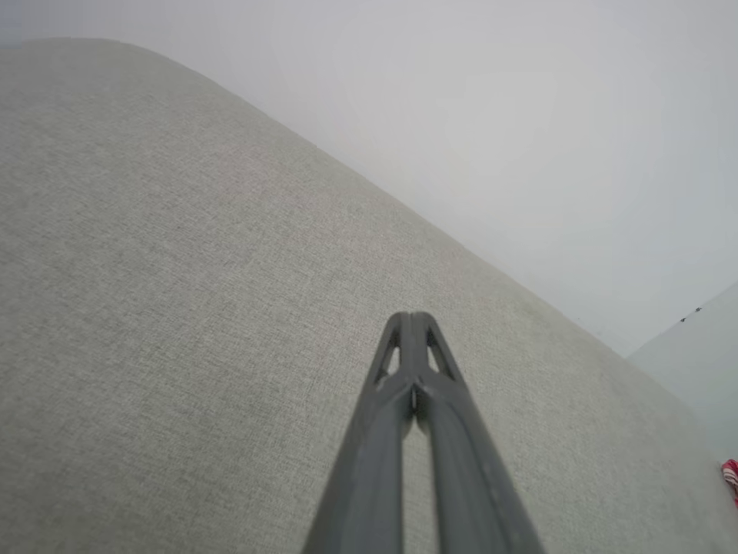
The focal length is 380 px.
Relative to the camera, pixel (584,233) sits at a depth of 65.5 centimeters.
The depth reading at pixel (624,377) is 47.2 centimeters.
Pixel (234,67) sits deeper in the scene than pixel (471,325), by 23.6 centimeters.
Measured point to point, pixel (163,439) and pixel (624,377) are 52.7 centimeters apart.
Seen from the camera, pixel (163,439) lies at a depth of 17.4 centimeters.
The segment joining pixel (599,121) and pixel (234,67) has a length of 56.6 centimeters.
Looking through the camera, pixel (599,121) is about 54.3 centimeters away.
